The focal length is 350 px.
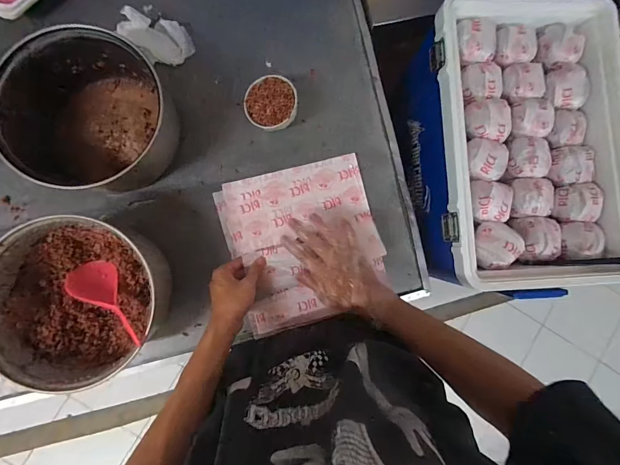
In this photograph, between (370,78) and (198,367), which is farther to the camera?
(370,78)

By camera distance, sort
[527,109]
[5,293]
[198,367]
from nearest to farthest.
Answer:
[198,367], [5,293], [527,109]

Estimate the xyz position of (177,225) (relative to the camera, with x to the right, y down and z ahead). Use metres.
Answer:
(-0.232, -0.014, 0.623)

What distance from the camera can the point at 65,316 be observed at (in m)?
0.550

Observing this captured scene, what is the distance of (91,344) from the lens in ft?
1.835

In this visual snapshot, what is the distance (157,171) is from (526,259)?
2.167 ft

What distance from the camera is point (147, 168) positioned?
60.0 cm

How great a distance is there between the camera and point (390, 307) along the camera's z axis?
51.7 cm

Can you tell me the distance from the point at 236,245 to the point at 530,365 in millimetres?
1654

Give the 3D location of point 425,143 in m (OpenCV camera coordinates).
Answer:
(0.231, -0.179, 0.689)

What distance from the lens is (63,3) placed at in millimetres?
589

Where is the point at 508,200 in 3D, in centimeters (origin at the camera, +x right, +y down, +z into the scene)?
(33.9, -5.5, 58.6)

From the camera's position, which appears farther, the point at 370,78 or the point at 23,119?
the point at 370,78

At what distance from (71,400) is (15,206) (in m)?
1.062

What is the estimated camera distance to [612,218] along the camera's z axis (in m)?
0.591

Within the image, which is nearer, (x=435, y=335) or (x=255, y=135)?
(x=435, y=335)

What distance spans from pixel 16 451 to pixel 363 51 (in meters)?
1.784

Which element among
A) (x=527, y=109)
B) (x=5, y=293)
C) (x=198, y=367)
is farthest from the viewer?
(x=527, y=109)

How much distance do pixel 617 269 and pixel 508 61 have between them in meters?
0.406

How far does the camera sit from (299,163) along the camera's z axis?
0.633 meters

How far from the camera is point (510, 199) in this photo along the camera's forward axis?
0.591m

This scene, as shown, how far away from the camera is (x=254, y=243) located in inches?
24.55

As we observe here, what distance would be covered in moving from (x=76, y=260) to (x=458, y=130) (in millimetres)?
643
